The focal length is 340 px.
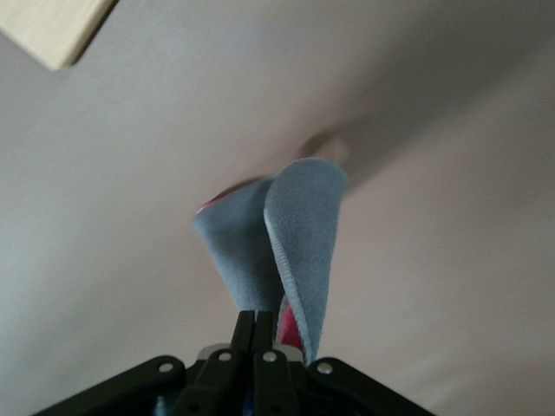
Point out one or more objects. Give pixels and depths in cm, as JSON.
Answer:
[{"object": "cloth", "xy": [299, 238], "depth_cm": 17.8}]

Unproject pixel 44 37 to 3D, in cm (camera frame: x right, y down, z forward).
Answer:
(-16.9, -12.4, 24.0)

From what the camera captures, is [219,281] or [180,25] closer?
[180,25]

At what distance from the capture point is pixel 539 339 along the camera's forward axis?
17.55 inches

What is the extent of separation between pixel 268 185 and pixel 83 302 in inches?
10.56

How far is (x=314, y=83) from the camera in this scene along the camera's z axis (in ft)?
0.895

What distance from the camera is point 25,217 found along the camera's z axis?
1.084ft

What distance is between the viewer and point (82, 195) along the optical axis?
1.047ft

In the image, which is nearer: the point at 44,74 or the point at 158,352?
the point at 44,74

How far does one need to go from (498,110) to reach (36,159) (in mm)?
409

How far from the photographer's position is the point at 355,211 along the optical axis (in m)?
0.337

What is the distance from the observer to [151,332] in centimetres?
41.9

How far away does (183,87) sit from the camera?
0.889 feet

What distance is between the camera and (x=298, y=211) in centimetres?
18.4

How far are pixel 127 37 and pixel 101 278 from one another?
254 mm

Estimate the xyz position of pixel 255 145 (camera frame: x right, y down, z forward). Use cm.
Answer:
(-2.2, -5.7, 29.9)

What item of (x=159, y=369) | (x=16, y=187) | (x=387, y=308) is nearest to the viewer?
(x=159, y=369)

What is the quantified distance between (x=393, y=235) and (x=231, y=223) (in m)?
0.170
